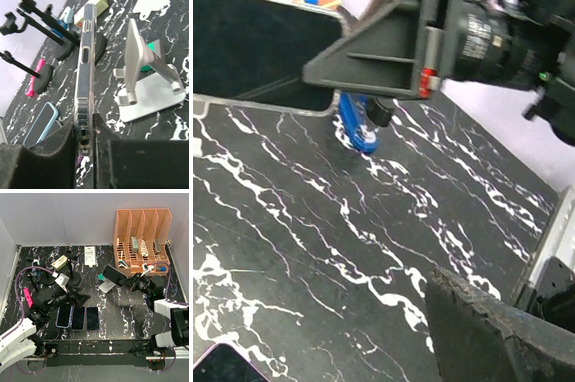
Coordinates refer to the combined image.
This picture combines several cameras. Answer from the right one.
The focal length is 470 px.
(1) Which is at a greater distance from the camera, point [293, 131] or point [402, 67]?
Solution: point [293, 131]
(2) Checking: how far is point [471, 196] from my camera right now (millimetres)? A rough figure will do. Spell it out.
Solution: six hundred twenty millimetres
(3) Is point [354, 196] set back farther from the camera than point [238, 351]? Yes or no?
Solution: yes
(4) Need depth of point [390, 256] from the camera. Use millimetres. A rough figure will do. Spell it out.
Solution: four hundred eighty-one millimetres
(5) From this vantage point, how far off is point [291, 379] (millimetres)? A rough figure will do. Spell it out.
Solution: three hundred forty-seven millimetres
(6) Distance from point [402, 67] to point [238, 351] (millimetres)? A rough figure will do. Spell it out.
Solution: two hundred forty-five millimetres
